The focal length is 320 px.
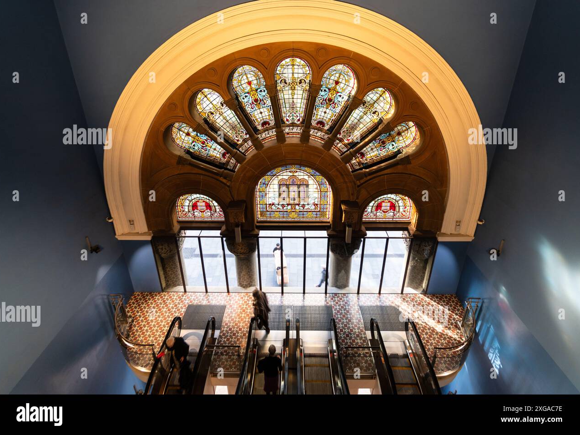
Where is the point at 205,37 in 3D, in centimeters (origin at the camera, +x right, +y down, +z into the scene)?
(-211, -450, 792)

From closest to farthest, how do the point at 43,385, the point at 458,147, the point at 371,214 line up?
the point at 43,385
the point at 458,147
the point at 371,214

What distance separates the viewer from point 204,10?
7570 millimetres

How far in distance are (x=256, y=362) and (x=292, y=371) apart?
1249mm

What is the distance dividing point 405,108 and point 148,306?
417 inches

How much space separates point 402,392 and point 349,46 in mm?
8831

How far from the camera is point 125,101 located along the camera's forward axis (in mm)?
8443

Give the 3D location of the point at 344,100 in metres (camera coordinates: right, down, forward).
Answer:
(1.52, -3.25, 8.85)

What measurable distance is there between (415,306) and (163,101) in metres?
10.5

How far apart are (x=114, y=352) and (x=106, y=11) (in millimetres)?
9517

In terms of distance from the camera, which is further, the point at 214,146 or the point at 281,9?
the point at 214,146

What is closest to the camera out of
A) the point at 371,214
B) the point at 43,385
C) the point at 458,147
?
the point at 43,385

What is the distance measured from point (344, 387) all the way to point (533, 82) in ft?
27.3

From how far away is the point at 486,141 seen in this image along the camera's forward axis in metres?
8.84

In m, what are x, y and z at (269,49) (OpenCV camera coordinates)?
(-0.52, -4.28, 8.09)

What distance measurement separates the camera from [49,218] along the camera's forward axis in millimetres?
7424

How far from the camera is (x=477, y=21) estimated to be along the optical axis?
757 cm

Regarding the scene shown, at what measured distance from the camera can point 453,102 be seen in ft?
27.9

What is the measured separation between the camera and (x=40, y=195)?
7135mm

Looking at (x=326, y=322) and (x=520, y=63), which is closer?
(x=520, y=63)

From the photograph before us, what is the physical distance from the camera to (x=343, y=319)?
1089 cm

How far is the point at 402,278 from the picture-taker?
11.6m

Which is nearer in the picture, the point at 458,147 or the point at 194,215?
the point at 458,147
